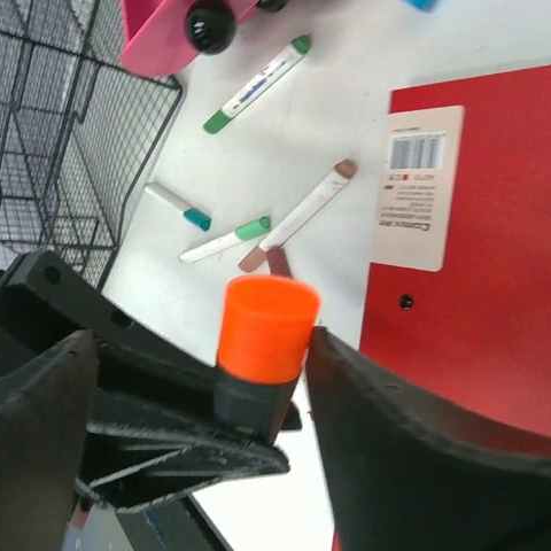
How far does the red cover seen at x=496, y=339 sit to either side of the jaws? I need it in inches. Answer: right by 5.2 in
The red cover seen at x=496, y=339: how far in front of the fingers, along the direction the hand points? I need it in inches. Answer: ~1.5 in
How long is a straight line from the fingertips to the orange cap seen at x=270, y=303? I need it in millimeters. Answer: ~24 mm
